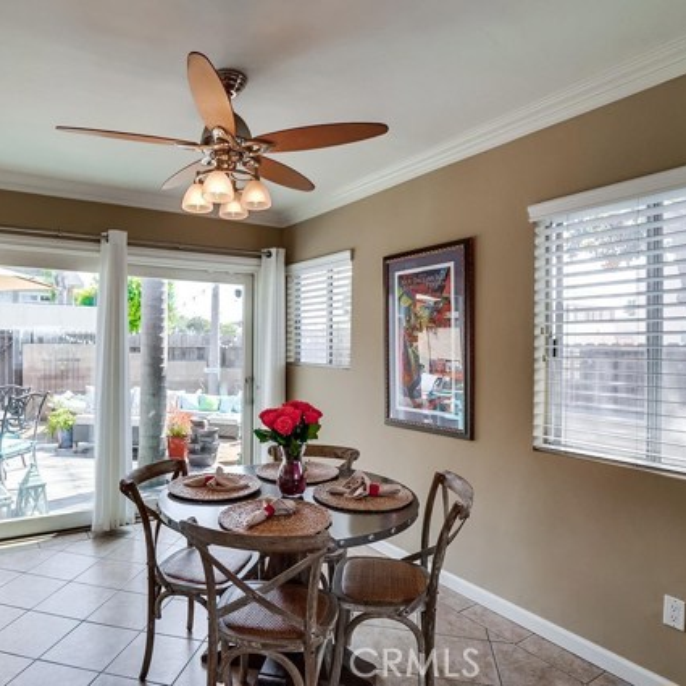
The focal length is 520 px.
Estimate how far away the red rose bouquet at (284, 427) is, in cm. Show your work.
Edge pixels: (254, 429), (320, 429)
Actual span: about 27.8 cm
Span in pixels = 320 - 254 = 66 px
Distance = focal length * actual span / span in pixels = 520 * 27.8 / 66 = 219.0 cm
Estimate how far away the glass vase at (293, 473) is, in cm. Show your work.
Edge pixels: (292, 443), (292, 498)
Actual span: about 23.9 cm
Span in pixels = 498 - 443 = 55 px
Distance = focal length * actual span / span in pixels = 520 * 23.9 / 55 = 226.0 cm
